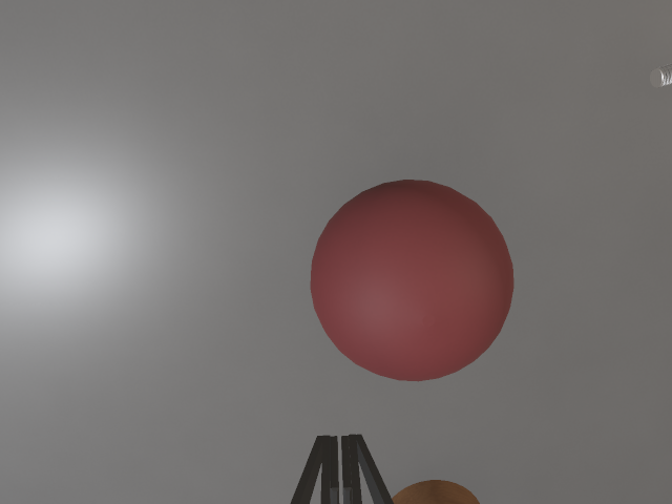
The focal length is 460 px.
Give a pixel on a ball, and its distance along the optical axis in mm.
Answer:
[412,280], 105 mm

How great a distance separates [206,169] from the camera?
15.2 cm

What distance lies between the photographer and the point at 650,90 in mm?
147

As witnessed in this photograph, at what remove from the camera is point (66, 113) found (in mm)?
146

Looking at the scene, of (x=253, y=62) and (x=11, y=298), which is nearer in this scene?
(x=253, y=62)

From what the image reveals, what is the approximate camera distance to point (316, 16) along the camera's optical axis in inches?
5.49

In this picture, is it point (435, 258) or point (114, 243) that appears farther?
point (114, 243)

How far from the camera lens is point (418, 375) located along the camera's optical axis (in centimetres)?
11.7

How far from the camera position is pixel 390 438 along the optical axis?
18.2 centimetres

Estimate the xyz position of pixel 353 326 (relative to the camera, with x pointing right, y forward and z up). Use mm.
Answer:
(4, 113, -18)

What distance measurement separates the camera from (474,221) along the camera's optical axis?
11.3 cm

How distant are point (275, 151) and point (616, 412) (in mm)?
163

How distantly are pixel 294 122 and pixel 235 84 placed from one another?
0.021 m

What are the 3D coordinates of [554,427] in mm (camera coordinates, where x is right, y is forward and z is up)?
(86, 181, -69)

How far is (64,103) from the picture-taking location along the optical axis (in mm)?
145

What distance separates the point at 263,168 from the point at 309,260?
0.035 metres

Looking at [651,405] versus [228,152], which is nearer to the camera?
[228,152]

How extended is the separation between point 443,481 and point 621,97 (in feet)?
0.507
